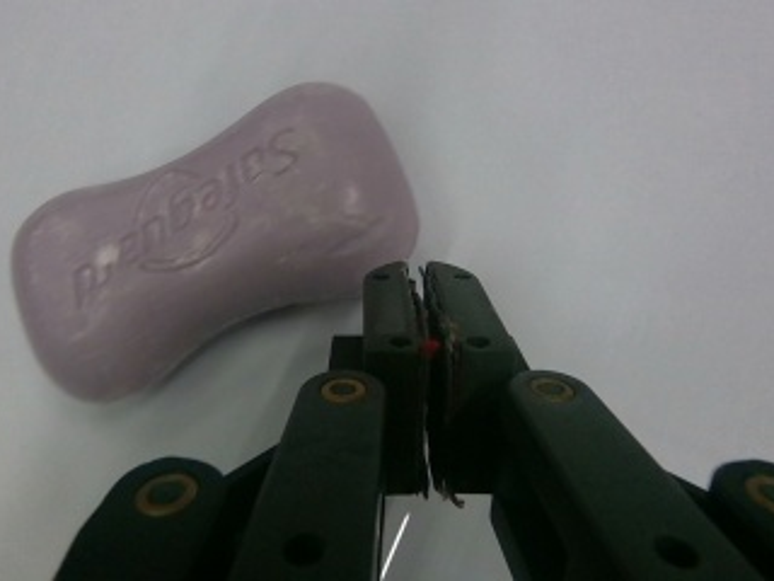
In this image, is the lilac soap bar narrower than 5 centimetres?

yes

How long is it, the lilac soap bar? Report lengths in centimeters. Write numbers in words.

nine centimetres

